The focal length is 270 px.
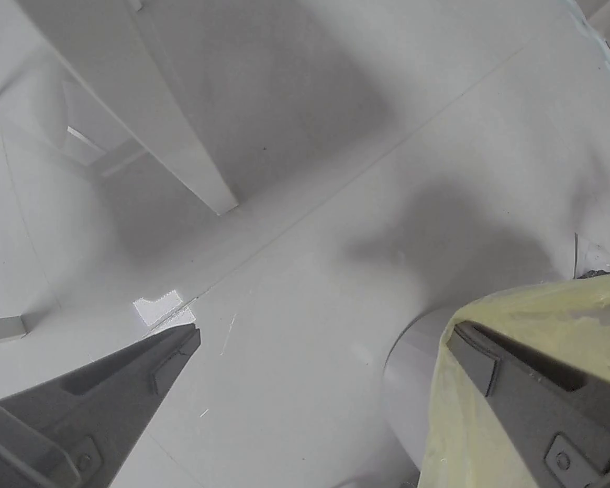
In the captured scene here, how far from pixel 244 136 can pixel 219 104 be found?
2.21 inches

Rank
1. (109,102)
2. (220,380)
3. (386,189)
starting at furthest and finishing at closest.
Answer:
(386,189) → (220,380) → (109,102)

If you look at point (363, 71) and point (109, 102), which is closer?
point (109, 102)

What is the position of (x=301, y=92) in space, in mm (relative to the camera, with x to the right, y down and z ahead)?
(-5, -193, 314)

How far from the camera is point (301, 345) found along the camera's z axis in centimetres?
29.8

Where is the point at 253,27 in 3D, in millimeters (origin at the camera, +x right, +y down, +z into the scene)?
(-78, -308, 311)

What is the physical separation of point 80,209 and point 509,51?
2.555 feet

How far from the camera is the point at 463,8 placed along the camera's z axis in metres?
0.367

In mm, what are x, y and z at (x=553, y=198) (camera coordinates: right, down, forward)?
(428, -60, 357)

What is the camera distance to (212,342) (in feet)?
0.938

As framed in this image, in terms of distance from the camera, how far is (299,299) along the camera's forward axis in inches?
11.82

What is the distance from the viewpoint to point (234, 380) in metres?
0.287

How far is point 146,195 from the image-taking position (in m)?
0.285

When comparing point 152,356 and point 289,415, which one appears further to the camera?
point 289,415

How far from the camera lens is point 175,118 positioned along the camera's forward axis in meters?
0.101

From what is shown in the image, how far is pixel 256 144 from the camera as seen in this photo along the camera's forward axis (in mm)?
303

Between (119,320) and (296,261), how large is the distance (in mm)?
215

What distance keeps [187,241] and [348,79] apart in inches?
11.54

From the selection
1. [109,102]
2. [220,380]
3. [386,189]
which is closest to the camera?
[109,102]

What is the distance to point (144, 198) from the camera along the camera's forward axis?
28.4 cm

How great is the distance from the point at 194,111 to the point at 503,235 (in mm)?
456

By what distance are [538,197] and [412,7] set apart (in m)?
0.403
